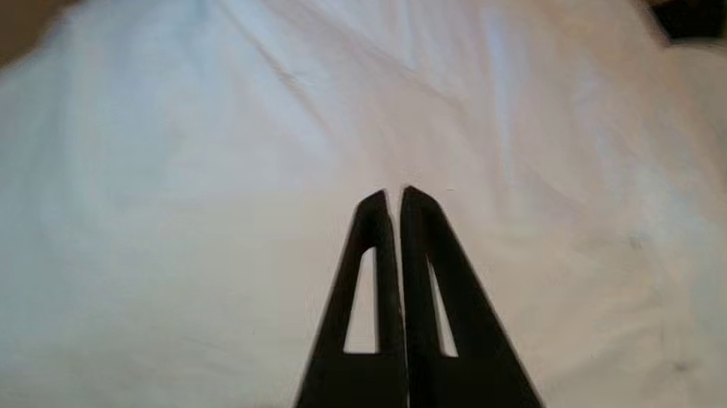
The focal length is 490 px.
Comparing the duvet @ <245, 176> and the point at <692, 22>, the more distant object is the point at <692, 22>.
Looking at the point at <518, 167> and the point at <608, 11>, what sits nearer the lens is the point at <518, 167>.
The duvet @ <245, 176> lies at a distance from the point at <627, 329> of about 556 millimetres.
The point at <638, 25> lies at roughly 1739 millimetres from the camera.
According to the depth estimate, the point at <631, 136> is 1148 millimetres from the camera.
